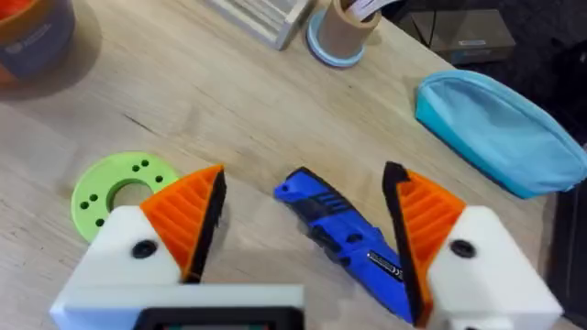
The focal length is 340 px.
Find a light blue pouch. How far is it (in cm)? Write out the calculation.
Location: (492, 125)
Edges: (475, 165), (527, 99)
Apparent size = sqrt((527 - 475)**2 + (165 - 99)**2) = 84 px
Actual size ~ 10.1 cm
Distance from the camera = focal length * actual size / apparent size = 340 * 10.1 / 84 = 40.9 cm
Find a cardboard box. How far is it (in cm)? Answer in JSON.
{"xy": [471, 39], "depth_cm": 174.3}
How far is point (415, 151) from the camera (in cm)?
42.9
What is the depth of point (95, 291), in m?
0.10
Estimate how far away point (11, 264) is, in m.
0.26
